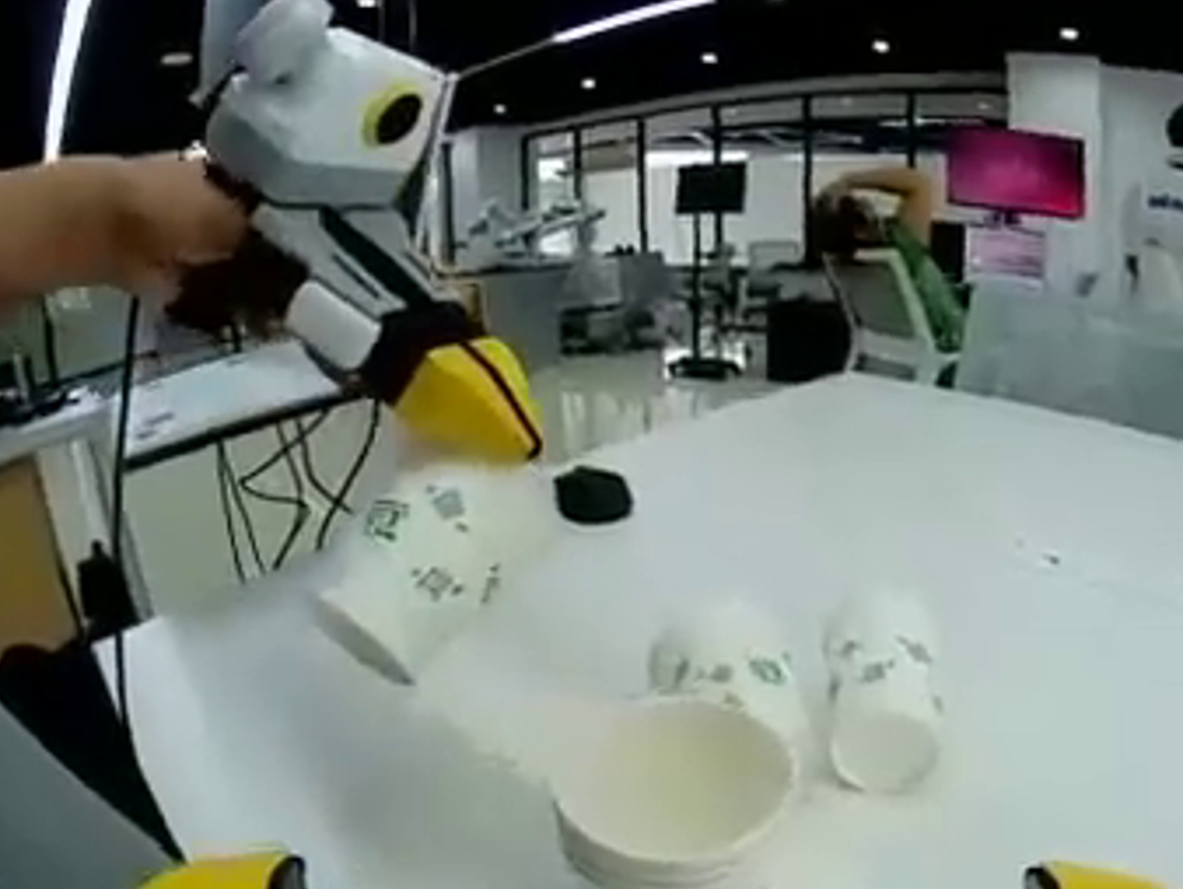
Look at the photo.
Operator: Need depth of the white paper cup at pixel (432, 551) from the camera. Use centimetres.
Robot: That's 23.7 cm.
Operator: I'm curious how wide the white paper cup at pixel (432, 551) is. Use centimetres.
Robot: 5.0 cm wide.
